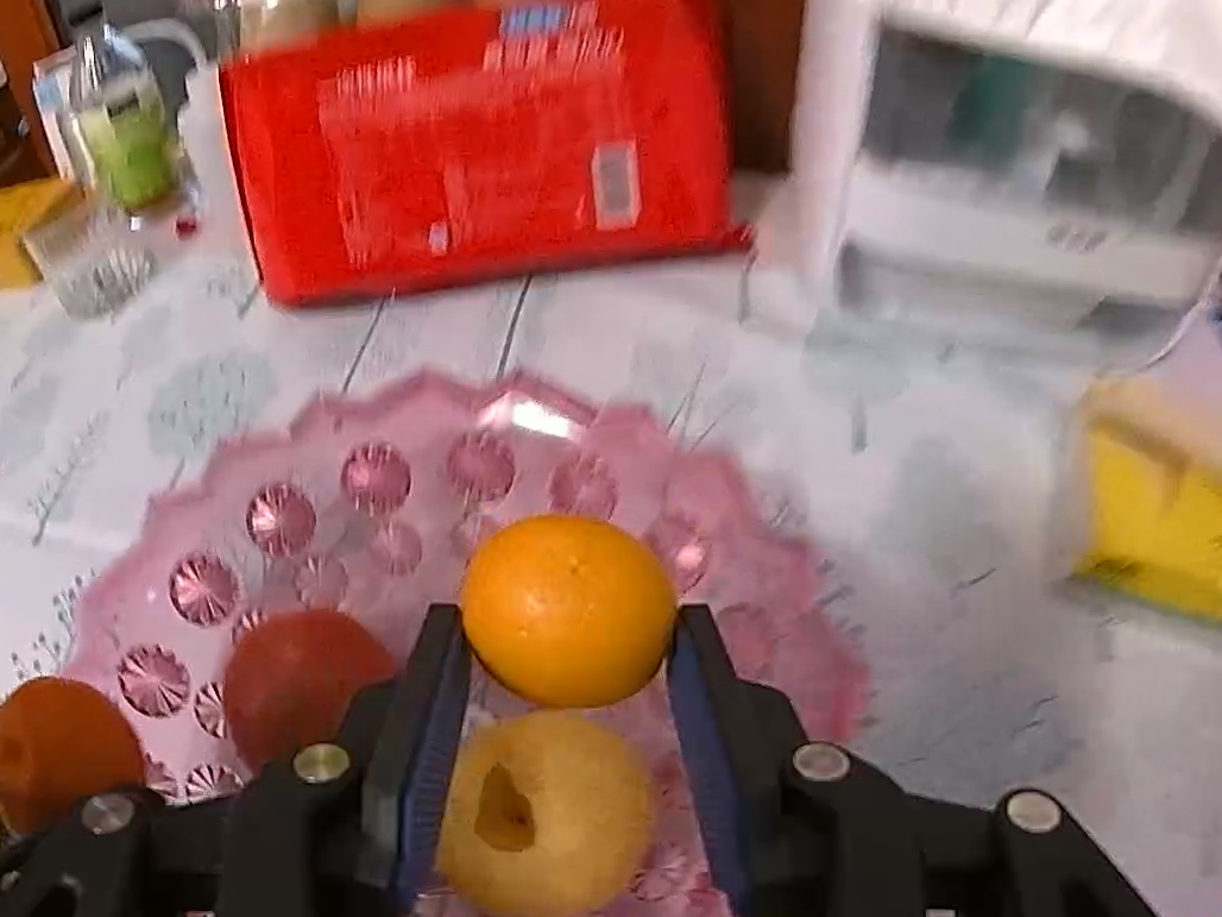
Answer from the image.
The brighter orange @ <568, 610> is the target. Which way does the red apple @ <304, 682> have to move in the image to reach it, right or left? Answer: right
If the brighter orange @ <568, 610> were pushed to the yellow apple @ <548, 818>, would it move closer to the viewer or farther from the viewer? Answer: farther
Would carrying the brighter orange @ <568, 610> to the red apple @ <304, 682> move it farther from the camera or closer to the camera? Answer: farther
In the photo, is the yellow apple @ <548, 818> right or left of the red apple @ <304, 682>? Answer: right
Ignoring horizontal offset, is the brighter orange @ <568, 610> down or up from the yellow apple @ <548, 818> in the frame? Answer: up
In terms of width, is the brighter orange @ <568, 610> smaller than 6 centimeters? Answer: yes
